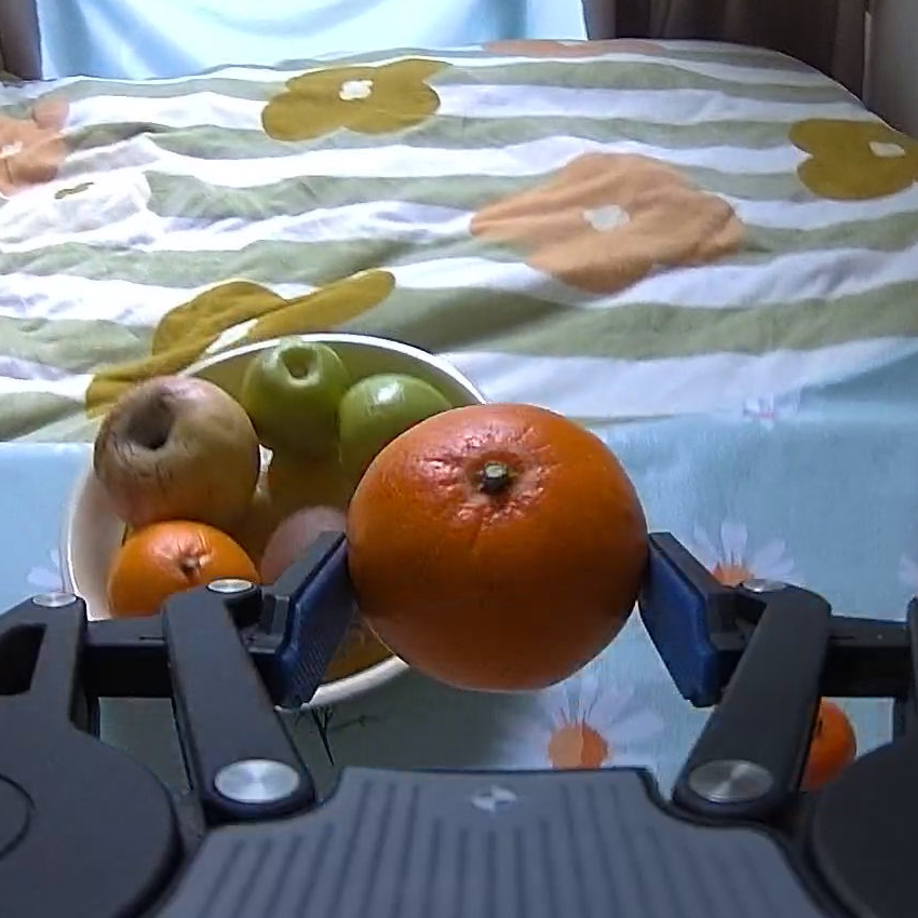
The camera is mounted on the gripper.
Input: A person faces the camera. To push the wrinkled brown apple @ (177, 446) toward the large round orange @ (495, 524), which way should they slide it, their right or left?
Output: Left.
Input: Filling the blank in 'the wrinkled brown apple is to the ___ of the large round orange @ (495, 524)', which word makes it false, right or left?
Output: Right.
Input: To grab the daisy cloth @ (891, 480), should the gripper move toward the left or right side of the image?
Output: Right.
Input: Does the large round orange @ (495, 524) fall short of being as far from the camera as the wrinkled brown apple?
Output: Yes.
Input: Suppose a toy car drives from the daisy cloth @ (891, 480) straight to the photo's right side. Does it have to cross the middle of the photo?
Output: No.
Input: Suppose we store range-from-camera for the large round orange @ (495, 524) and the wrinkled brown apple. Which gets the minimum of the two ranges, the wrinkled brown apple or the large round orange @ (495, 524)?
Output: The large round orange.
